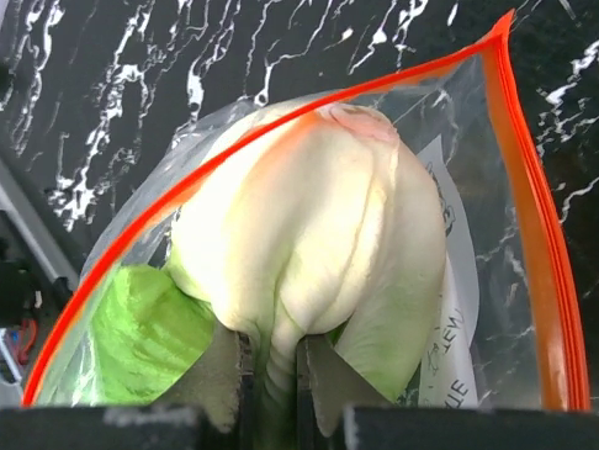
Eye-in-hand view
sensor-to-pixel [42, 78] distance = 46.9 cm
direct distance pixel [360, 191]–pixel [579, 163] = 13.8 cm
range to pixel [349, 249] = 11.9 cm
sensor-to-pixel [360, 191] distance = 12.5 cm
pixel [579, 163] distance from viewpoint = 21.3 cm
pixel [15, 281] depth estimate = 42.3 cm
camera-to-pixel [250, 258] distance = 11.3 cm
